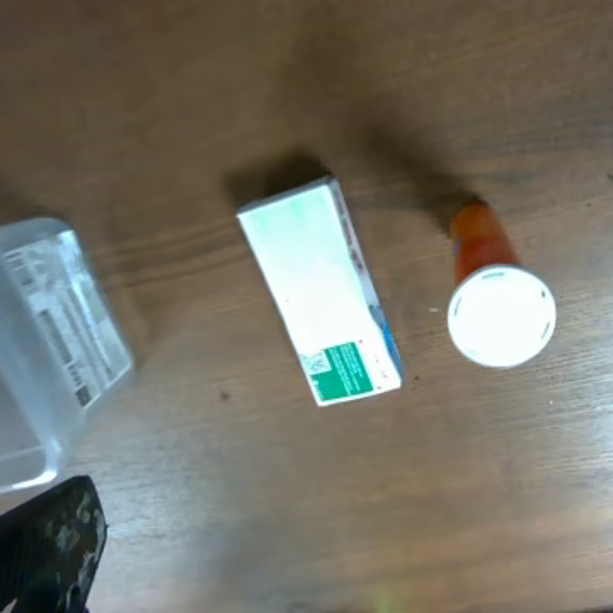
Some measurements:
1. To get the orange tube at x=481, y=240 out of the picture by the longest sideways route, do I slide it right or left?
Left.
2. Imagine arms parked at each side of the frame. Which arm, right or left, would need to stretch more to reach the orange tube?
Left.
